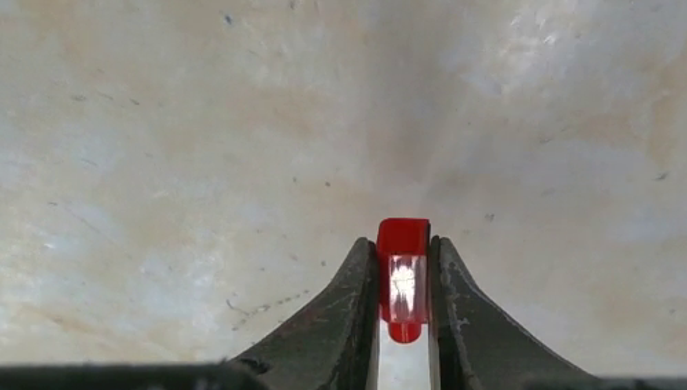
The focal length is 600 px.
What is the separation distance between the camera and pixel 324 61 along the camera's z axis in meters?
0.153

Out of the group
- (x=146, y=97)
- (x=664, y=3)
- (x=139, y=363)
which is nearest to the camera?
(x=664, y=3)

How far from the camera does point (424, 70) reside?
0.151 metres

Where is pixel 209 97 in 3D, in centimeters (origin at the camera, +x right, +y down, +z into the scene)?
(-3.5, -2.6, 16.3)

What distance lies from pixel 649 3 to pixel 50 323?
8.27 inches

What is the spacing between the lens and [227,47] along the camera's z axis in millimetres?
155

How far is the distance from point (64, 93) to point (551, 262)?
0.482ft

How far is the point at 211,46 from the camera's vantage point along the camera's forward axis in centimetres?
15.5

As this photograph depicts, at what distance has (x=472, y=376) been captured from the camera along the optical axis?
0.221ft

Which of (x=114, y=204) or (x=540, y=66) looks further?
(x=114, y=204)

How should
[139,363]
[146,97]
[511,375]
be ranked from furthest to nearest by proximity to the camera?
[139,363], [146,97], [511,375]

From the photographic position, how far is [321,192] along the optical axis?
0.175 metres

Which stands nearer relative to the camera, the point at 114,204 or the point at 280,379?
the point at 280,379

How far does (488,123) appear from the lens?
157 mm

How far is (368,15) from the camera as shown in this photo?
0.145 metres

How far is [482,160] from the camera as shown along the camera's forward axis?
0.536ft

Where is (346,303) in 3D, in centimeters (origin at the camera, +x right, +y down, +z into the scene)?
(0.1, 1.8, 10.0)

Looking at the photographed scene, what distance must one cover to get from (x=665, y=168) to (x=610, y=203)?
0.018 meters

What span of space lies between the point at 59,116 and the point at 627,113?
153 mm

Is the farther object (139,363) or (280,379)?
(139,363)

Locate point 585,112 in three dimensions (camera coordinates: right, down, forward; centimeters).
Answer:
(6.5, -2.2, 15.2)

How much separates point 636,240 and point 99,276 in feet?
0.554

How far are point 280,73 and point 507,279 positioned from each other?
9.4 cm
